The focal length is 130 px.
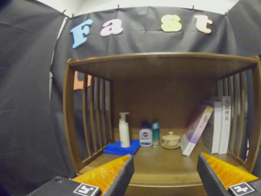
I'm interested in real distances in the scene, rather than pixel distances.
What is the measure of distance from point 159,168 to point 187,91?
0.416 metres

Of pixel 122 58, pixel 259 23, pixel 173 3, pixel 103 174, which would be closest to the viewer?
pixel 103 174

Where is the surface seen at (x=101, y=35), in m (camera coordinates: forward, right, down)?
(1.088, -0.305, -0.650)

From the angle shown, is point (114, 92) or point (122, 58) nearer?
point (122, 58)

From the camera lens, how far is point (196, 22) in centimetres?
97.8

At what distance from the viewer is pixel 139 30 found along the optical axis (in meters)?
1.057

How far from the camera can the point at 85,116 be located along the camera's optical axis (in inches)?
18.29

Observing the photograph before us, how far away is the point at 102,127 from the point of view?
0.592 metres

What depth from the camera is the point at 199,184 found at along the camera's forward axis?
0.823ft

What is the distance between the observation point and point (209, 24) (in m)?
0.955

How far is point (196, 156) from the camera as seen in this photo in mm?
427

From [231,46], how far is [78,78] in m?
1.414

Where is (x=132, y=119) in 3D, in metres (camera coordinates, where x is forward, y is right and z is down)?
(0.659, 0.009, 0.119)

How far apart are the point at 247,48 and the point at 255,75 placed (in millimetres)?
879

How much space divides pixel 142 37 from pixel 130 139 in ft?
3.062

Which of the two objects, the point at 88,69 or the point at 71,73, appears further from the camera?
the point at 88,69

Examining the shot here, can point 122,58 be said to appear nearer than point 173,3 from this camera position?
Yes

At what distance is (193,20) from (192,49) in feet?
1.286

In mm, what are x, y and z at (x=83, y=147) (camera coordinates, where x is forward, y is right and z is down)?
(1049, -442, 480)

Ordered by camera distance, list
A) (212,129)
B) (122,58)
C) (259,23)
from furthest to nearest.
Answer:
(259,23), (212,129), (122,58)

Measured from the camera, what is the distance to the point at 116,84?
68.2 cm

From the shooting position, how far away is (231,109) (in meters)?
0.398

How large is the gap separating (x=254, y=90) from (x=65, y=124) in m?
0.560
